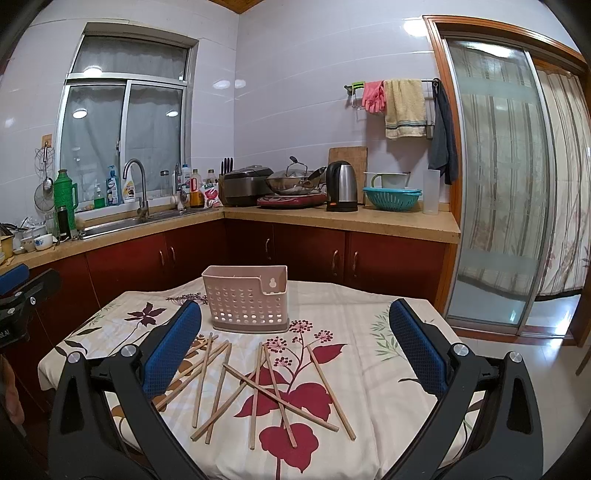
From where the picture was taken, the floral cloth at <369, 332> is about 471 millimetres away.
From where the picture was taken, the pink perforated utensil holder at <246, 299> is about 467 millimetres away.
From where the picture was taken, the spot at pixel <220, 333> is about 483 millimetres away.
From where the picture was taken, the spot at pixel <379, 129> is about 1168 millimetres away.
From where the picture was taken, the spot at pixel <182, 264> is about 1032 millimetres away.
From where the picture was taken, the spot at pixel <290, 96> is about 1449 millimetres away.
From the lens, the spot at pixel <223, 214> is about 1222 millimetres away.
